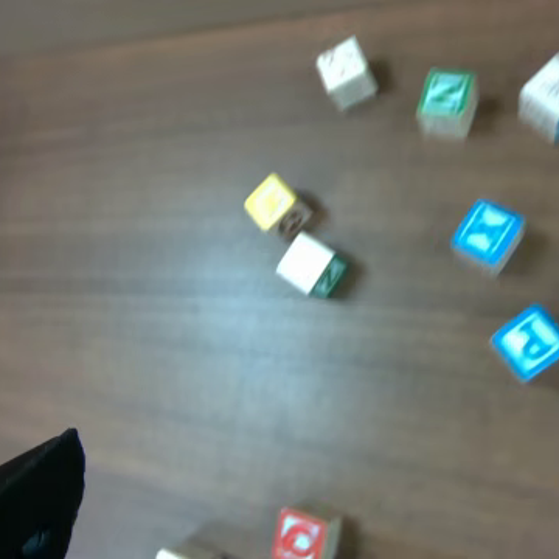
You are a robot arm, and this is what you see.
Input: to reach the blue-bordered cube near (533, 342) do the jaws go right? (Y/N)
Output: Y
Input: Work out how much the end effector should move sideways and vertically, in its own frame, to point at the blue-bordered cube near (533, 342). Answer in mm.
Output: Move 110 millimetres right and 72 millimetres down.
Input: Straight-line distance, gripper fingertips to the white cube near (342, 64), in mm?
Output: I estimate 315 millimetres.
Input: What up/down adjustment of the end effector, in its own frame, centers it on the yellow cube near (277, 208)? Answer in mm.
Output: It's 29 millimetres down in the gripper's frame.
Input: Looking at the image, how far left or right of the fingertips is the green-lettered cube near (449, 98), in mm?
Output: Roughly 76 millimetres right.
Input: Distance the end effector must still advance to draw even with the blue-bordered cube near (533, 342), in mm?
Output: The blue-bordered cube near (533, 342): 160 millimetres.
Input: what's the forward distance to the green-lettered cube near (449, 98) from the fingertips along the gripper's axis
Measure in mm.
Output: 265 millimetres forward.
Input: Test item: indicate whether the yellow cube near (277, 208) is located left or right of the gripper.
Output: My answer: left.
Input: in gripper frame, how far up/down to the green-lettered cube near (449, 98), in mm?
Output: Go 43 millimetres up.
